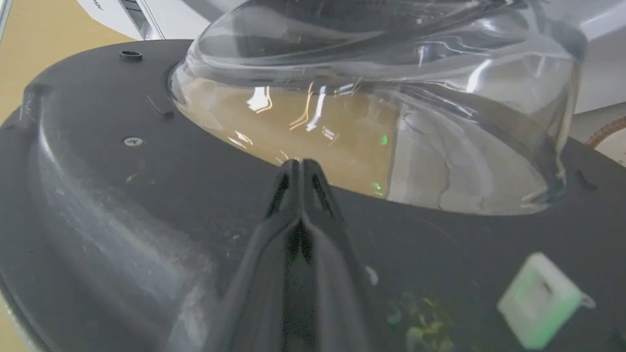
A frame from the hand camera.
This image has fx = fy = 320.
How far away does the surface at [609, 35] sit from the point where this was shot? 13.1 in.
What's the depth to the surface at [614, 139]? 15.9 in.
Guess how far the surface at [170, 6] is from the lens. 14.5 in.
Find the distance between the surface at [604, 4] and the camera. 11.7 in.
